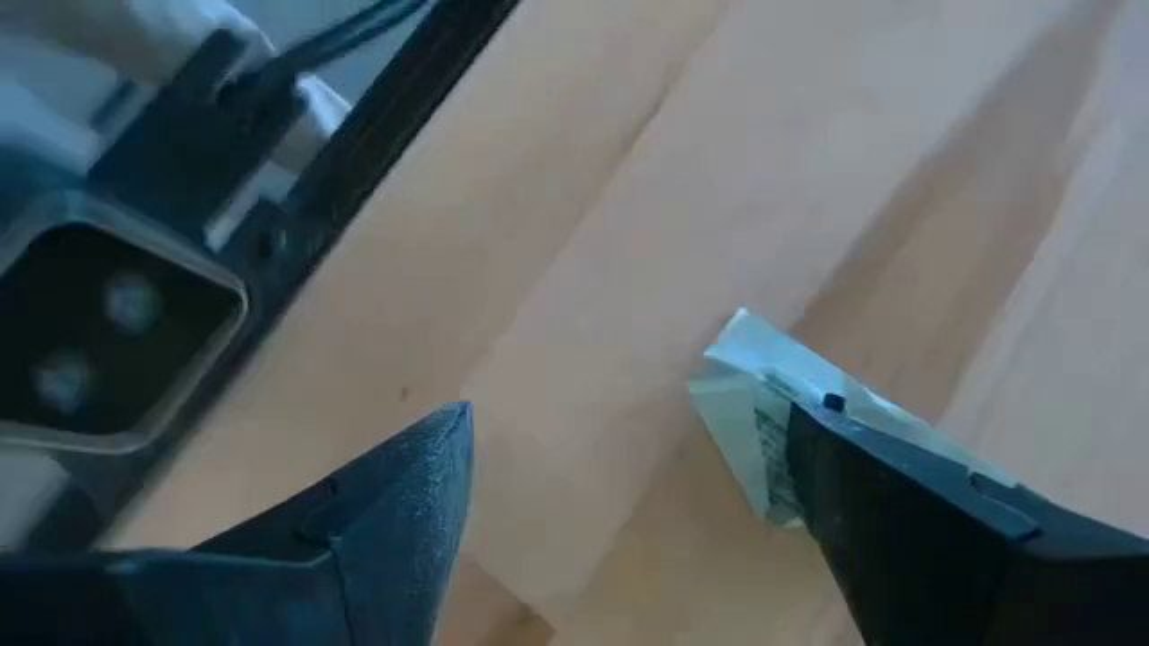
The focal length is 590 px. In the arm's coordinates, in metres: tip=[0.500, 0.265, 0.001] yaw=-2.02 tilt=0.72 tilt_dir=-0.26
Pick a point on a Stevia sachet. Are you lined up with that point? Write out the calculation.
Stevia sachet: pixel (774, 427)
Spot straight below the gripper: (639, 424)
Gap right in the image ≈ 0.022 m
Gap up in the image ≈ -0.004 m
Image right, in the arm's axes = (cos(yaw), sin(yaw)) = (cos(-2.02), sin(-2.02)) = (-0.434, -0.901)
Image up, in the arm's axes = (-sin(yaw), cos(yaw)) = (0.901, -0.434)
Move = gap right × image right + gap up × image up = 0.022 × (-0.434, -0.901) + (-0.004) × (0.901, -0.434) = (-0.013, -0.018) m
New position = tip + move = (0.500, 0.265) + (-0.013, -0.018) = (0.487, 0.247) m
Length of the move = √((-0.013)² + (-0.018)²) = 0.022 m
Lined up (within 0.02 m)? 0.022 ≥ 0.02, so no
